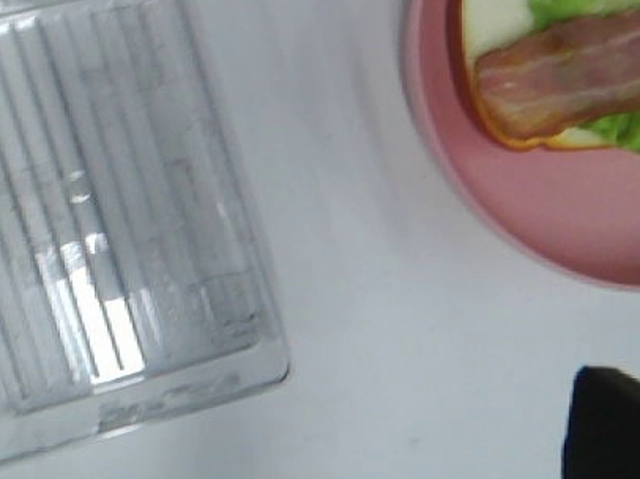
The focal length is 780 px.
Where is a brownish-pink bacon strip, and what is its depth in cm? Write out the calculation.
Pixel: (585, 68)
Edges: (614, 15), (639, 108)
Size in pixels = √((639 − 614)² + (108 − 15)²) = 96 px
Real size ≈ 4.1 cm
Depth = focal length × real size ÷ size in pixels = 780 × 4.1 ÷ 96 = 33.3 cm
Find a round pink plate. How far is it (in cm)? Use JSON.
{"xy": [613, 216], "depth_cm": 36.5}
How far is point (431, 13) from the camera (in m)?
0.341
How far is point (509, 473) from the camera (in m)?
0.372
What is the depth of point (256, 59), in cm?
35.2
